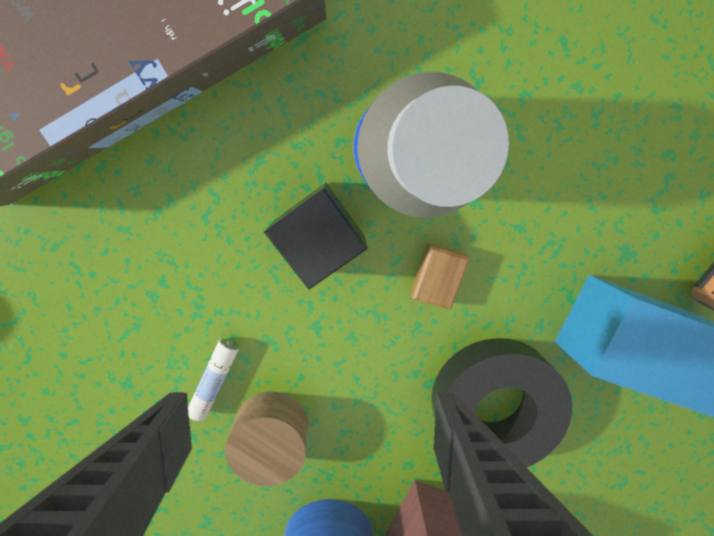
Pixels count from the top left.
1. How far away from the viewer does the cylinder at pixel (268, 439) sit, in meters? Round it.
0.22 meters
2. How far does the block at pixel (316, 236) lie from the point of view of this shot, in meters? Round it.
0.19 meters
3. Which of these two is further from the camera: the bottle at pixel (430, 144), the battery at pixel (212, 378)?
The battery
